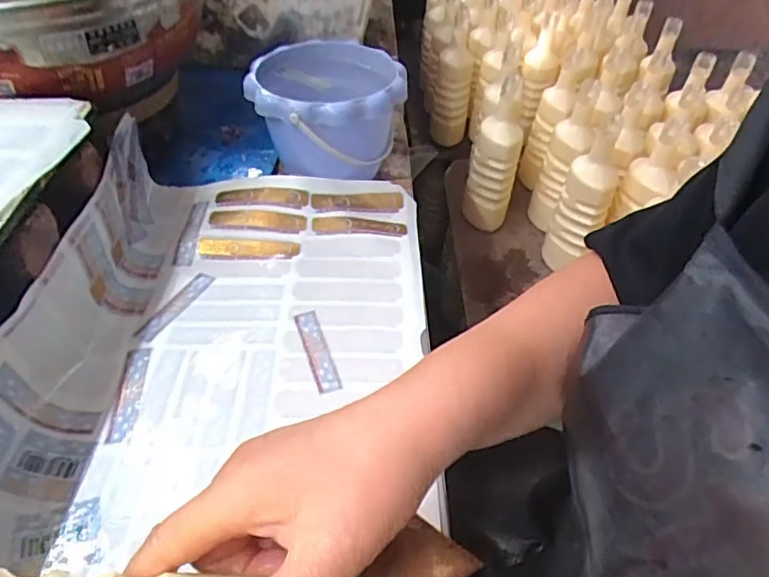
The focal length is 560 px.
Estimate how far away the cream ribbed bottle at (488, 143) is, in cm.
98.1
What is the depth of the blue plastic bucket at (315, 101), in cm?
58.8
